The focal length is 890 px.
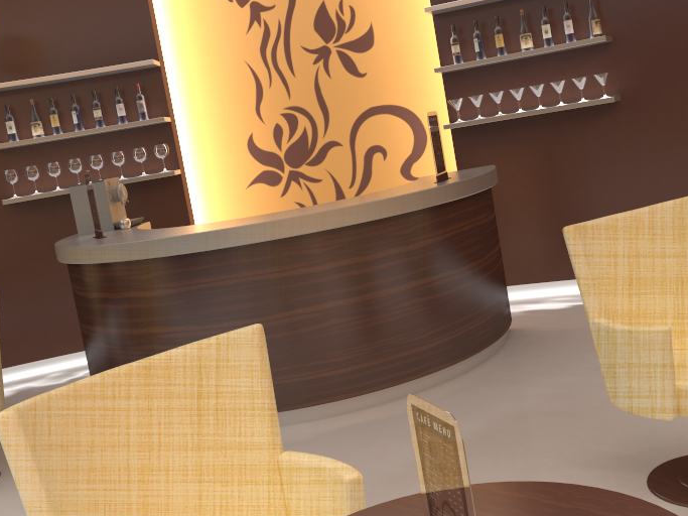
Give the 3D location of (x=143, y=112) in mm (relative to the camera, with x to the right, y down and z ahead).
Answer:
(-1565, -1139, 6995)

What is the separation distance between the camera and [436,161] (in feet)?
17.1

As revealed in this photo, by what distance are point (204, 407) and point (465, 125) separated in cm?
452

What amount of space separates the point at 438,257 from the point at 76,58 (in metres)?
3.71

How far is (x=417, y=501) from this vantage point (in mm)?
1931

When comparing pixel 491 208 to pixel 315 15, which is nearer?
pixel 491 208

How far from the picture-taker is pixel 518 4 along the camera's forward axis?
21.2 ft

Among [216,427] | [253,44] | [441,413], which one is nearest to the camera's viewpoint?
[441,413]

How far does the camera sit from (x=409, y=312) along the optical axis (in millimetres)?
4876

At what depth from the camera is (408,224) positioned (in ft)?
15.9

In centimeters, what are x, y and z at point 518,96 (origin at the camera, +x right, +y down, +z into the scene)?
(127, -118, 644)

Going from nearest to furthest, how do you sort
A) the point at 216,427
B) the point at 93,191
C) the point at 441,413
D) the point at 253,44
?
the point at 441,413, the point at 216,427, the point at 93,191, the point at 253,44

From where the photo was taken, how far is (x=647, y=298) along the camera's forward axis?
3487 mm

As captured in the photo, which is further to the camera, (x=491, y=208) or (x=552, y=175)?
(x=552, y=175)

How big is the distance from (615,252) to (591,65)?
327 cm

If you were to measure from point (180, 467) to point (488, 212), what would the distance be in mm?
3473

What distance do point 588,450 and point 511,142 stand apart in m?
3.38

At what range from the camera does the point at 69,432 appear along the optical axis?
2.17 m

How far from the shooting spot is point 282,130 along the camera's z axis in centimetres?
781

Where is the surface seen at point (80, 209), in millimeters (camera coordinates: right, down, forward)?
(-1744, -326, 5965)

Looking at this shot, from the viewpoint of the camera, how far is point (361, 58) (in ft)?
24.9

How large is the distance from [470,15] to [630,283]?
3666 mm

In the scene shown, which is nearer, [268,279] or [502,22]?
[268,279]
